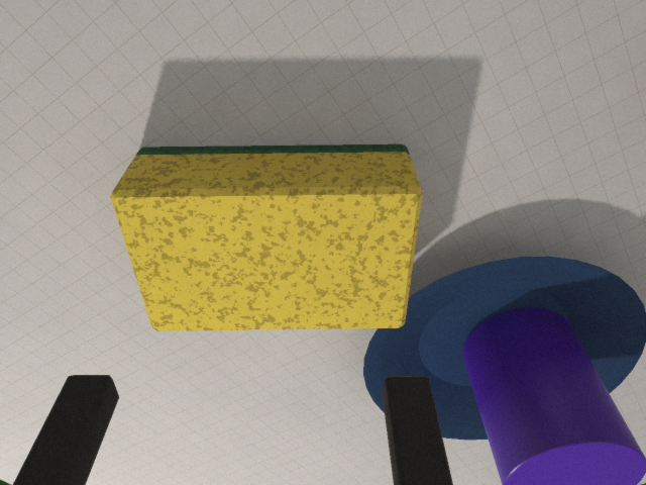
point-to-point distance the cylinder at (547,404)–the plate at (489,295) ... 59 mm
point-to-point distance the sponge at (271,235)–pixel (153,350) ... 135 mm
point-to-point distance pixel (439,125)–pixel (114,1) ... 127 mm
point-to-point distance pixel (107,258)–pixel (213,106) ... 97 mm
